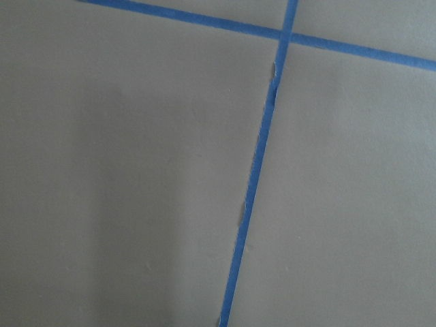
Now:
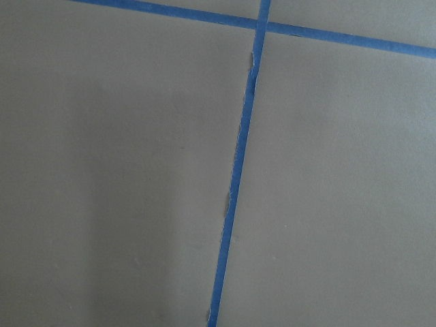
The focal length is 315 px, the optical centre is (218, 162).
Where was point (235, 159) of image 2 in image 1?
[252, 169]
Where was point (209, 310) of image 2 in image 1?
[219, 318]
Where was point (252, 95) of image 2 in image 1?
[272, 105]
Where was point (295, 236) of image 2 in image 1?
[308, 249]
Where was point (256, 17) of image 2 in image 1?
[280, 27]
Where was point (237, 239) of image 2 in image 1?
[250, 249]
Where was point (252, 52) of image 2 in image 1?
[274, 63]
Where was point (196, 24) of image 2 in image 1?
[219, 32]
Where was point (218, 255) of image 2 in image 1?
[230, 264]
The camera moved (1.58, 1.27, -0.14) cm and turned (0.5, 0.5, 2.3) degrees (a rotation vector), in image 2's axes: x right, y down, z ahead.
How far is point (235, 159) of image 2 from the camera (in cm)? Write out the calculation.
Same point in image 1: (252, 169)
Lens distortion: small
Corrected for the turn = (252, 169) rotated by (-0.5, -0.5, -2.3) degrees = (250, 170)
Disparity in x = 250 - 235 = 15 px
Pixels from centre = 250 - 218 = 32 px
Depth = (focal length * move right - pixels from centre * move ahead) / disparity = (315 * 1.58 - 32 * (-0.14)) / 15 = (497.7 - (-4.48)) / 15 = 502.18 / 15 = 33.5 cm
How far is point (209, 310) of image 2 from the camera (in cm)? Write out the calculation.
Same point in image 1: (219, 318)
Lens distortion: small
Corrected for the turn = (219, 318) rotated by (-0.5, -0.5, -2.3) degrees = (223, 321)
Disparity in x = 223 - 209 = 14 px
Pixels from centre = 223 - 218 = 5 px
Depth = (focal length * move right - pixels from centre * move ahead) / disparity = (315 * 1.58 - 5 * (-0.14)) / 14 = (497.7 - (-0.7)) / 14 = 498.4 / 14 = 35.6 cm
